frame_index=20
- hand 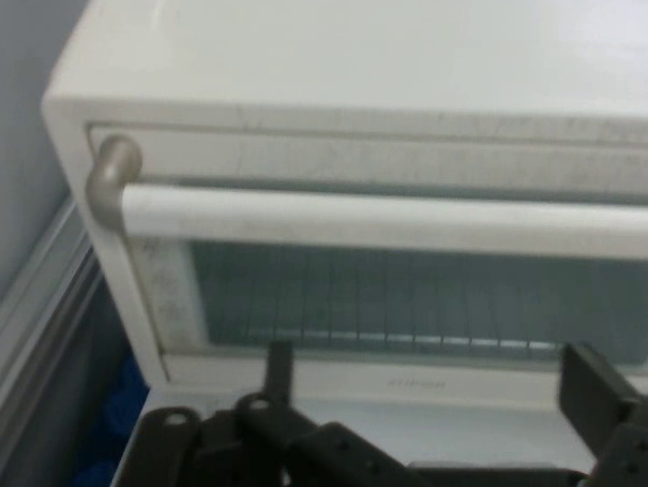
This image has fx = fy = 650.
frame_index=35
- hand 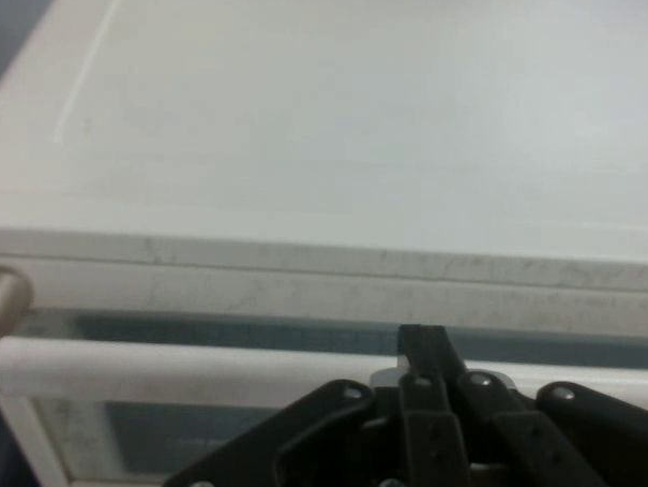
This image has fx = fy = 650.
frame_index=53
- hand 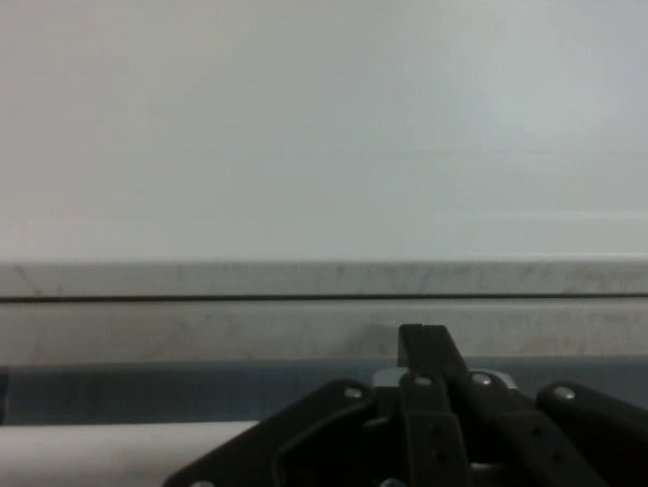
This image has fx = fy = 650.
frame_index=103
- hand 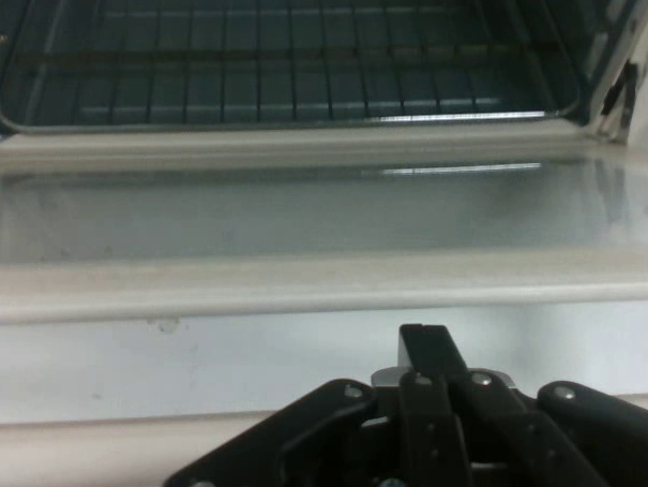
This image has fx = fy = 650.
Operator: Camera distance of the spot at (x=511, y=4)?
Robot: 19.6 inches
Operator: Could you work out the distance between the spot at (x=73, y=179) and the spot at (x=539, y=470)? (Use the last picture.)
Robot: 14.6 inches
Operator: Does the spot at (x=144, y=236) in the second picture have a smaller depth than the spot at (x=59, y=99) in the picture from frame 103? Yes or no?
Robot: Yes
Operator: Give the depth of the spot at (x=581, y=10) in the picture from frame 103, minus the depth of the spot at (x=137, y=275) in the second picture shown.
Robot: 5.6 inches
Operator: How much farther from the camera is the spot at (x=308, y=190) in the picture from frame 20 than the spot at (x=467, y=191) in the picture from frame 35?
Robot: 1.8 inches
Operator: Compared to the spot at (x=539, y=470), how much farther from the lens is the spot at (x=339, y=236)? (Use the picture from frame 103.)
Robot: 11.2 inches
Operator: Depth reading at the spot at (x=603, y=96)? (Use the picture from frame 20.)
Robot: 12.3 inches
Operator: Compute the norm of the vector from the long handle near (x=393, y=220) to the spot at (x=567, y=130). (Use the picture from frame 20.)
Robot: 3.7 inches
